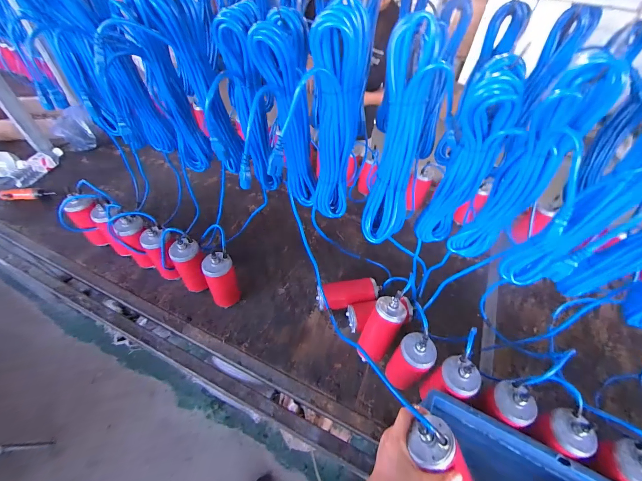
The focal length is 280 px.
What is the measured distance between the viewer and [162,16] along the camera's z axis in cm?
43.0

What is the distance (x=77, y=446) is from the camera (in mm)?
1083

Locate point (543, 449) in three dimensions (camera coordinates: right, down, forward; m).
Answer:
(0.406, 0.382, 0.521)

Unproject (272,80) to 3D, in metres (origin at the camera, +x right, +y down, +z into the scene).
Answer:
(-0.077, -0.250, 0.446)

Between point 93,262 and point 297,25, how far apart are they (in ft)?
3.210

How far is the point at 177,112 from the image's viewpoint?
62.3cm

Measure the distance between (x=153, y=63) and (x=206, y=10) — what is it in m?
0.161

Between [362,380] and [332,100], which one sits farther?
[362,380]

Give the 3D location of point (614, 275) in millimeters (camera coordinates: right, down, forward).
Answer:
(472, 57, 458)

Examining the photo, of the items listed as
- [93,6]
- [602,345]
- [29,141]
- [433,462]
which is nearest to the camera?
[433,462]

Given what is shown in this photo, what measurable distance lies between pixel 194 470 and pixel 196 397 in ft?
0.912

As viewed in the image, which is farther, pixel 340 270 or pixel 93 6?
pixel 340 270

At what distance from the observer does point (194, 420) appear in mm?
1290

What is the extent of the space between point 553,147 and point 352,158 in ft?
2.474

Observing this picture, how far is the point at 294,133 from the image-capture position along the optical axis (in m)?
0.524

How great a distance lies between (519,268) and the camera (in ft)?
1.721

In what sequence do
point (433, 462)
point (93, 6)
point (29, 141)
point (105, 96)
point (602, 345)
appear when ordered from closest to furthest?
1. point (433, 462)
2. point (93, 6)
3. point (105, 96)
4. point (602, 345)
5. point (29, 141)

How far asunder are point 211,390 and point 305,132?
1.353 m

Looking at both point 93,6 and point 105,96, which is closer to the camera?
point 93,6

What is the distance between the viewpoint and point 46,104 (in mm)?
664

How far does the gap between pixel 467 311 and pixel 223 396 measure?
46.44 inches

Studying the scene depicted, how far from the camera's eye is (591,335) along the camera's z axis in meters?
0.796

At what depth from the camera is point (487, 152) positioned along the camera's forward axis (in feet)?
1.318
